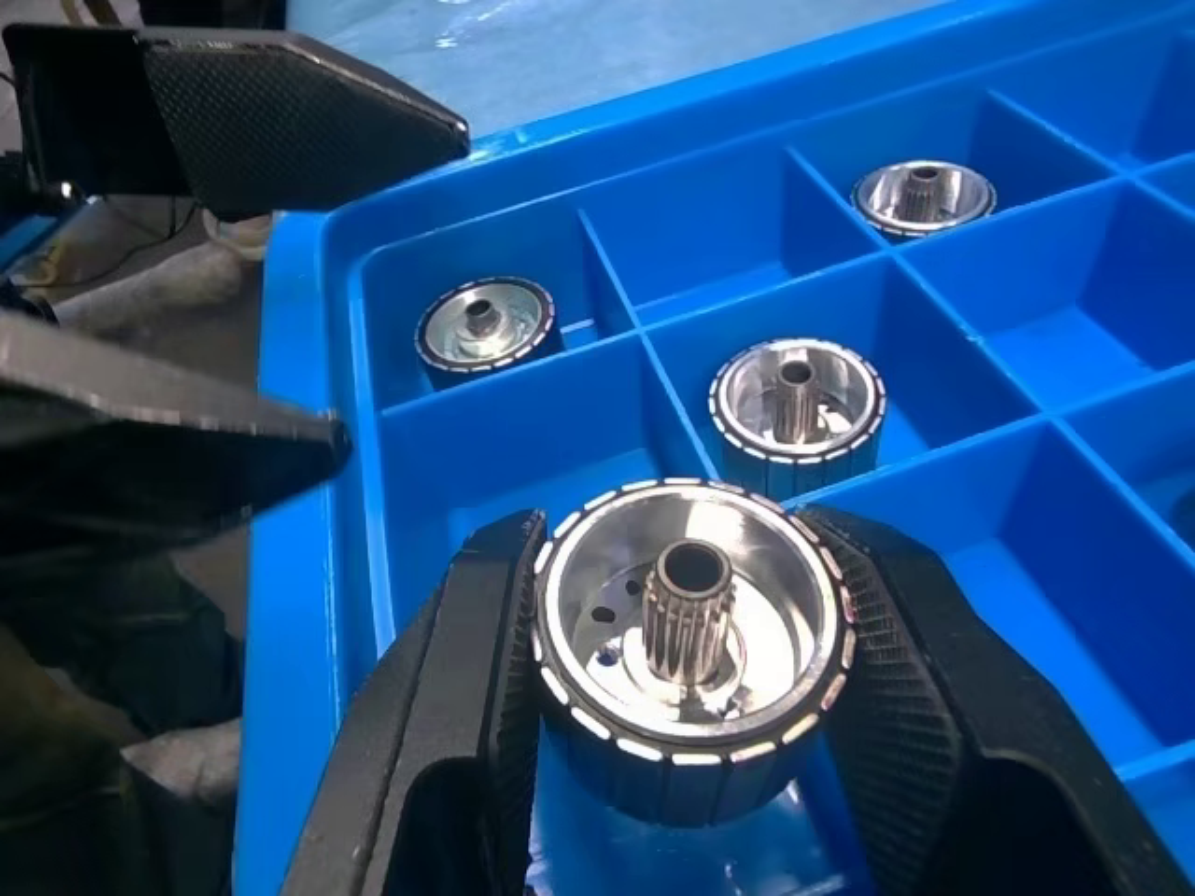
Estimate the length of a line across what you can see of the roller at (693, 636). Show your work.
True span ≈ 4.5 cm
Edges: (693, 480), (693, 826)
Apparent span = 826 − 480 = 346 px
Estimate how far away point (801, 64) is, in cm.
17.3
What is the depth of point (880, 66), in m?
0.17
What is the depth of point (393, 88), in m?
0.11
